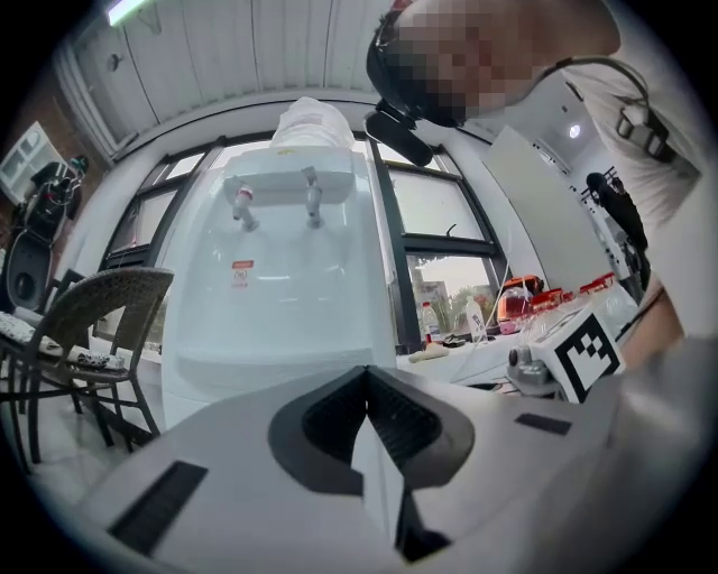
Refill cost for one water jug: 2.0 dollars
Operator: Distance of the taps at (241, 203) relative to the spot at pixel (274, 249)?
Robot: Approx. 8.3 cm.
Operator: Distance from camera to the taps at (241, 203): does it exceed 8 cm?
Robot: Yes.
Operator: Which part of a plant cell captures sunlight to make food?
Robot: The chloroplast
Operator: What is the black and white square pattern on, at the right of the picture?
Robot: It is on the side of a white box-shaped object.
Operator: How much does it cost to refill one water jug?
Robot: 2.0 dollars
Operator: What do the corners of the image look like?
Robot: The corners are black because the wide lens gives a rounded view.
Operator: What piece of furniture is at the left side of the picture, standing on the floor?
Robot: Chair
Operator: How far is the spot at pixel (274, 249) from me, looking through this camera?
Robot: Approx. 22.9 cm.
